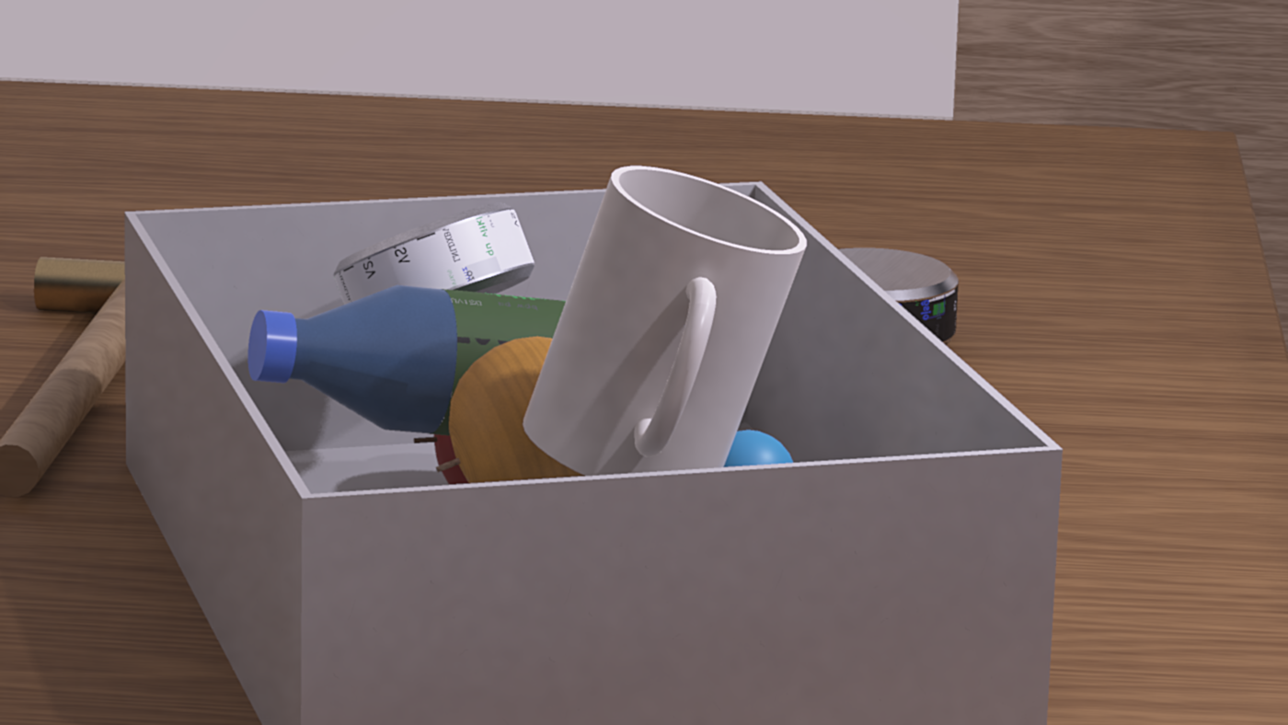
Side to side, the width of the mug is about 0.08 metres.
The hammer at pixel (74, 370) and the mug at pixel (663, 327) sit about 0.46 metres from each other.
